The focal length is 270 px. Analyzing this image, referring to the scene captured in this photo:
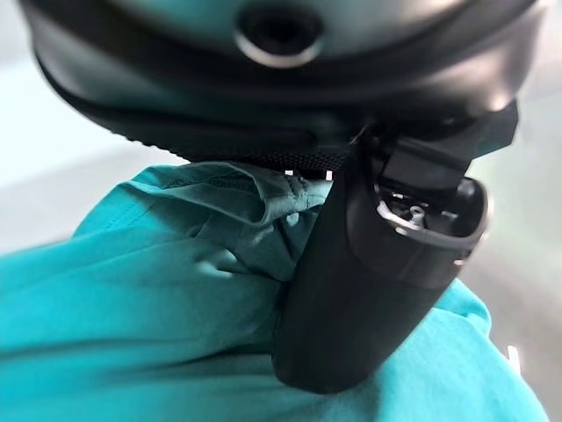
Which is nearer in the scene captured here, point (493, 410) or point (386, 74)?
point (386, 74)

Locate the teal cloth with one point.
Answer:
[159, 291]

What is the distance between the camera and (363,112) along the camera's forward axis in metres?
0.05

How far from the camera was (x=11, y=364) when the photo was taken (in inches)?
3.64

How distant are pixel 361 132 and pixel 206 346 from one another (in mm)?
84

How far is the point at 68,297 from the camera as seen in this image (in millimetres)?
106

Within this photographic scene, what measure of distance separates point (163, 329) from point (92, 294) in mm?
36

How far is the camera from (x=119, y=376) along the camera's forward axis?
0.296 ft

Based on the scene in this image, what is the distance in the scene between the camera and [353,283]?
68 mm

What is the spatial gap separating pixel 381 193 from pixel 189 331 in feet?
0.26

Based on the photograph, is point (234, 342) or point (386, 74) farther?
point (234, 342)

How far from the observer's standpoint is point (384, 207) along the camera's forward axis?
60 millimetres

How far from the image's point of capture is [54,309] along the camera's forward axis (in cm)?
10.3

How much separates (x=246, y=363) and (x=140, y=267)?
5.5cm

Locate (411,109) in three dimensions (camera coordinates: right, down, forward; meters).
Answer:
(0.023, -0.022, 0.053)

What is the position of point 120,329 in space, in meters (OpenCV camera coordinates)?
(-0.062, 0.039, 0.096)

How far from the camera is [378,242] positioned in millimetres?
61
